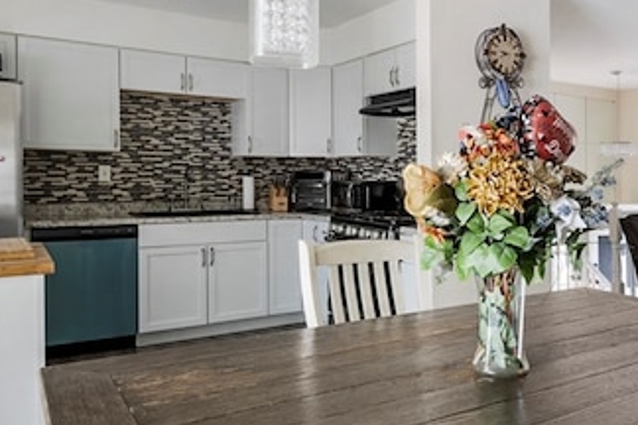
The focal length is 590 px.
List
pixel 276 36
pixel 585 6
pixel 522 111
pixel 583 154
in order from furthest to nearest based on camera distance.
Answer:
pixel 583 154 > pixel 585 6 > pixel 276 36 > pixel 522 111

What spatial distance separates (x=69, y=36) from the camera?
412cm

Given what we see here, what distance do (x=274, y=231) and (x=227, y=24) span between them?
64.3 inches

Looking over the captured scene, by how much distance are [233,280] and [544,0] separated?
9.22 ft

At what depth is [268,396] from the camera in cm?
118

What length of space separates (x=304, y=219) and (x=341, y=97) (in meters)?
0.98

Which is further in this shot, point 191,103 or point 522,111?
point 191,103

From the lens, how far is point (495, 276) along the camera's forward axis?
120cm

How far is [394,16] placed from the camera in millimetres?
3900

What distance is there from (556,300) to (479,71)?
155cm

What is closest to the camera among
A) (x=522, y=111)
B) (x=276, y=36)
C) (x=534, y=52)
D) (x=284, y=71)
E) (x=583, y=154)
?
(x=522, y=111)

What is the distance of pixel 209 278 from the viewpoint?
4.28 meters

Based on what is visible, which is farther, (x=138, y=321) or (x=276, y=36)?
(x=138, y=321)

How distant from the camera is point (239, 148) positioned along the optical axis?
4.82 m

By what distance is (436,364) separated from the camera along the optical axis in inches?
51.5

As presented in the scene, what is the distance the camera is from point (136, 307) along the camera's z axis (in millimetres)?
4067

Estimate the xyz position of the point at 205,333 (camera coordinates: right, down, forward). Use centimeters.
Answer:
(-78, 86, 439)

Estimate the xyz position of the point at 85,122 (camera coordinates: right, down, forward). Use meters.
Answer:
(-1.55, -0.62, 4.22)

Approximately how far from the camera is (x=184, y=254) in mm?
4198

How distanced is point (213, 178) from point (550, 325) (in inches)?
147

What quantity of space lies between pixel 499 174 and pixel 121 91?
3.86 metres

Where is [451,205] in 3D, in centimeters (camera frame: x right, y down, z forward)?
(28, -2, 121)

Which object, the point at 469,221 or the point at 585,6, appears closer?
the point at 469,221
